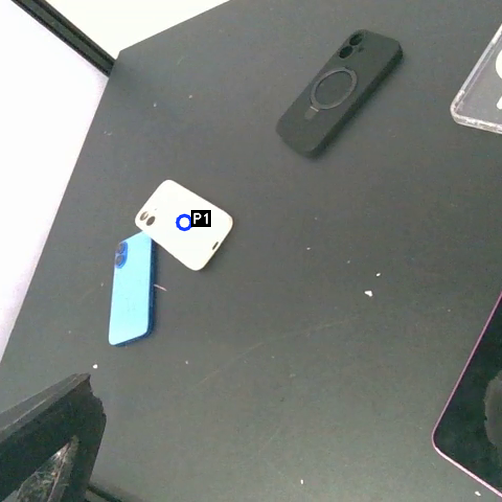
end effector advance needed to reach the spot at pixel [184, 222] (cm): 38.8
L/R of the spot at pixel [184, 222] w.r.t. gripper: left
